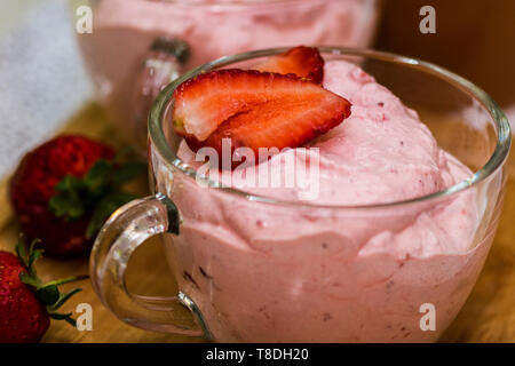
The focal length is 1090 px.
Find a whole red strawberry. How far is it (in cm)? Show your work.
Pixel: (69, 192)
Edge pixels: (26, 236), (110, 148)
Apparent size = √((110 − 26)² + (236 − 148)²) = 122 px
Real size ≈ 3.9 cm
Depth = focal length × real size / apparent size = 1090 × 3.9 / 122 = 34.8 cm
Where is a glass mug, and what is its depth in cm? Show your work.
Pixel: (307, 239)
Edge pixels: (94, 287), (502, 181)
Apparent size = √((502 − 94)² + (287 − 181)²) = 422 px
Real size ≈ 10.6 cm
Depth = focal length × real size / apparent size = 1090 × 10.6 / 422 = 27.4 cm
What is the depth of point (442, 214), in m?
0.270
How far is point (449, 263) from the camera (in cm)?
27.3
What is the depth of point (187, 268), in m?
0.285
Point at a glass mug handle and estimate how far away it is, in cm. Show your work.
Pixel: (118, 259)
Edge pixels: (120, 207), (160, 331)
Apparent size = √((160 − 120)² + (331 − 207)²) = 130 px
Real size ≈ 3.3 cm
Depth = focal length × real size / apparent size = 1090 × 3.3 / 130 = 27.7 cm
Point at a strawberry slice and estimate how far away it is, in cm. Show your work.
Pixel: (255, 110)
Edge pixels: (175, 110), (349, 110)
Apparent size = 349 − 175 = 174 px
Real size ≈ 4.6 cm
Depth = focal length × real size / apparent size = 1090 × 4.6 / 174 = 28.8 cm
